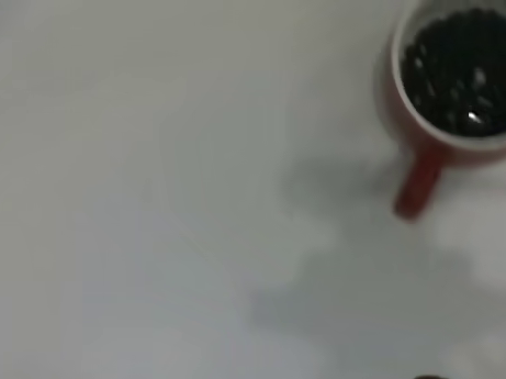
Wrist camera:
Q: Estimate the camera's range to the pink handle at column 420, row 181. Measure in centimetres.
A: 34.2 centimetres
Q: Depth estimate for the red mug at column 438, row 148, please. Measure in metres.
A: 0.329 metres
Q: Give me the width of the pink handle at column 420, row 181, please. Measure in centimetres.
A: 1.5 centimetres
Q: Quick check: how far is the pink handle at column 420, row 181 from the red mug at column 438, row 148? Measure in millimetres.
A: 20 millimetres
